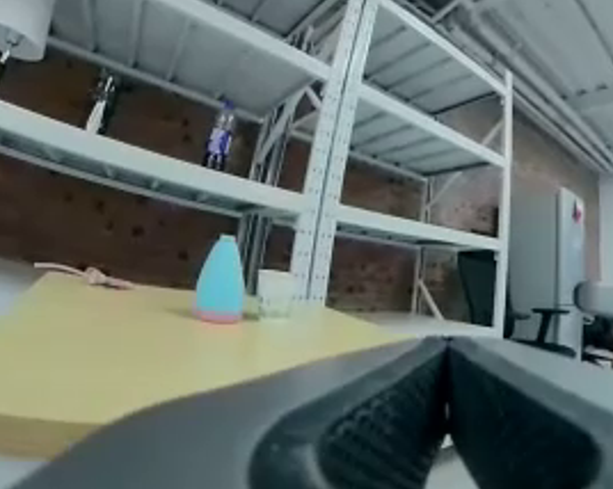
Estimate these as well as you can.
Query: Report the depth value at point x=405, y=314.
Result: 74.4 in or so.
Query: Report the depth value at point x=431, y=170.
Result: 71.7 in or so.
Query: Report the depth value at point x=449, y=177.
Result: 69.5 in or so.
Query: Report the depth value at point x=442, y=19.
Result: 72.2 in or so.
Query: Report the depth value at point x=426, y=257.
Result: 82.0 in or so.
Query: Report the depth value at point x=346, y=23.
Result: 40.4 in or so.
